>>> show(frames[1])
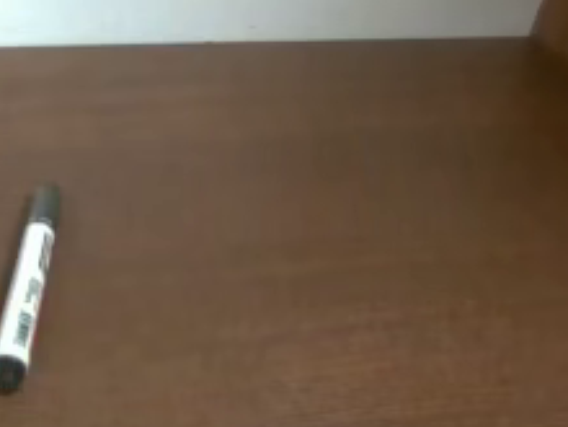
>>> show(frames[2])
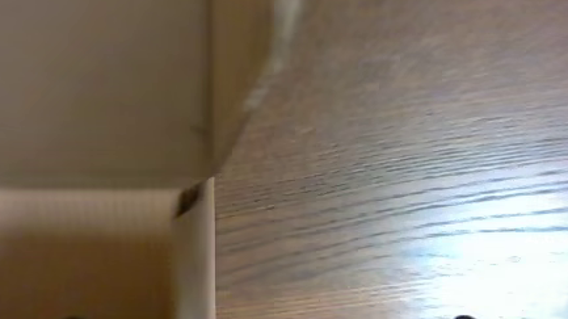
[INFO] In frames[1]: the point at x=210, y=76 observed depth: 609 mm.
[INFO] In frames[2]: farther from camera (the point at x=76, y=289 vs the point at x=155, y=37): The point at x=76, y=289.
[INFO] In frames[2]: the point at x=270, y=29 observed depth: 154 mm.
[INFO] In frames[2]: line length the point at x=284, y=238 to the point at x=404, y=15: 98 mm.
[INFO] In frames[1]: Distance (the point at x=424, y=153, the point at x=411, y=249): 115 mm.
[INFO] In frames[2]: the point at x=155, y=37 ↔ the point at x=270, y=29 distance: 40 mm.
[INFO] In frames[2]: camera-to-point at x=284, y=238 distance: 178 mm.
